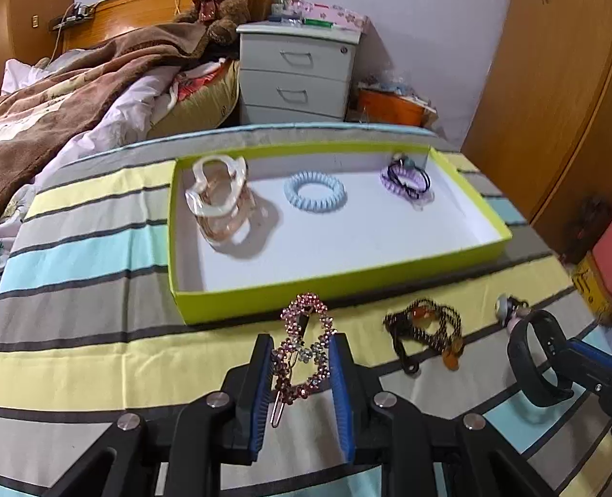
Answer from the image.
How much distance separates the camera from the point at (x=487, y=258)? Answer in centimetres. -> approx. 23.4 centimeters
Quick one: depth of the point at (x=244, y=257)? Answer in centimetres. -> approx. 21.1 centimeters
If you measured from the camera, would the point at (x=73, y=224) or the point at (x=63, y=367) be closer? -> the point at (x=63, y=367)
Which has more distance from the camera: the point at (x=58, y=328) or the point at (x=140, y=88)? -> the point at (x=140, y=88)
